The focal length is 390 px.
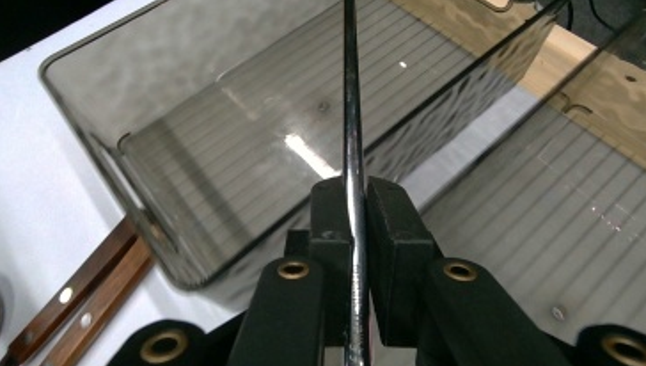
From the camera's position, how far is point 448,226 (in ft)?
0.750

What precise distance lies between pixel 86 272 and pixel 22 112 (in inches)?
5.97

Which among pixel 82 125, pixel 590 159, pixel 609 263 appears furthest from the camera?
pixel 590 159

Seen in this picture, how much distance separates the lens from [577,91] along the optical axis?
0.819 feet

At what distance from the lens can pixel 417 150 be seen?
218 millimetres

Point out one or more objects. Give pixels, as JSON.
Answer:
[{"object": "metal chopstick", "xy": [350, 118]}]

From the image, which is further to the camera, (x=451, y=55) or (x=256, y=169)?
(x=451, y=55)

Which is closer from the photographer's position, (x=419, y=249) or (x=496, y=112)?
(x=419, y=249)

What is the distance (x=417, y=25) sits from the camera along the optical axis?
0.989ft

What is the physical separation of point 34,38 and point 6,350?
0.283m

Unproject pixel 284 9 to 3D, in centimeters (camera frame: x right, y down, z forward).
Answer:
(-2.9, -12.9, 28.6)

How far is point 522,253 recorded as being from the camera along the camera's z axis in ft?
0.721

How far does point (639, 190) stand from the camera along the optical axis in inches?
9.19

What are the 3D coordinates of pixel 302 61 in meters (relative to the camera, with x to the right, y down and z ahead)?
(-0.015, -0.092, 0.290)

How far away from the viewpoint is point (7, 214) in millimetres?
247

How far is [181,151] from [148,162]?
2.3 centimetres

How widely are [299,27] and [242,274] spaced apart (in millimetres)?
217

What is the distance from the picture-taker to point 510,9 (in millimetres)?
254
